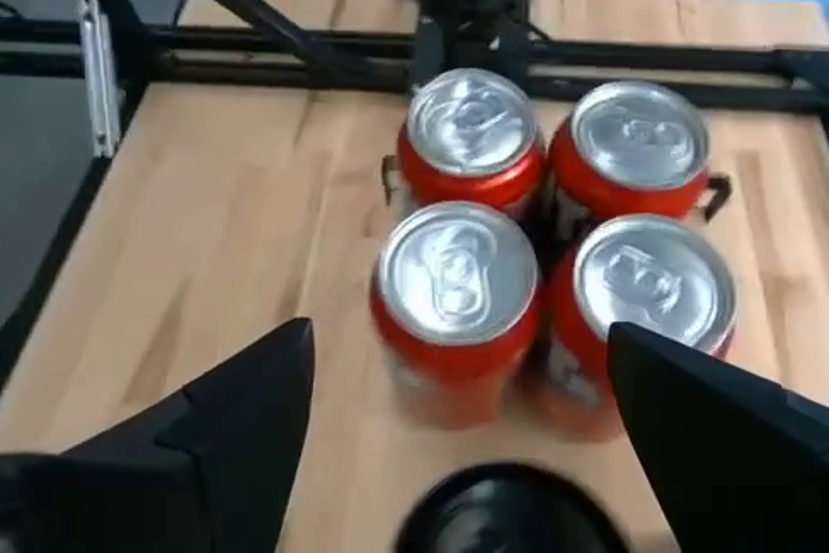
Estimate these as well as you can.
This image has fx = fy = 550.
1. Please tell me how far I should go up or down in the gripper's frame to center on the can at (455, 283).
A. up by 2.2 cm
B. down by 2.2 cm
B
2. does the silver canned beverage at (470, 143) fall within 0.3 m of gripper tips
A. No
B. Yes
B
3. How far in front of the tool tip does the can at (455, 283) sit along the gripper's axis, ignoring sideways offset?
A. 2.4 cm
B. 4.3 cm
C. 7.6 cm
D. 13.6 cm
C
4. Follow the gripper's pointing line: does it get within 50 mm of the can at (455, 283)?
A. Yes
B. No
A
